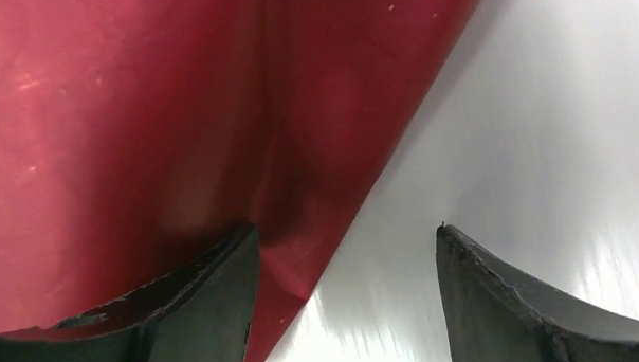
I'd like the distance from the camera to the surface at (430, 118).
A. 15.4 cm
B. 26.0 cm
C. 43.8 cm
A. 15.4 cm

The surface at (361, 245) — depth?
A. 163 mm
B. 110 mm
A. 163 mm

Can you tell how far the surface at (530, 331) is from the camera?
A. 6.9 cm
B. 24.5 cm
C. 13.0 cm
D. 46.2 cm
A. 6.9 cm

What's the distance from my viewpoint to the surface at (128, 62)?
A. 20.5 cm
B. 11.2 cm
B. 11.2 cm

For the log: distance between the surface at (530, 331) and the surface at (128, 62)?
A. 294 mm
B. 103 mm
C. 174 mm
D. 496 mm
B. 103 mm

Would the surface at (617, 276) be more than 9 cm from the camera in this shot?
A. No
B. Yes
B. Yes

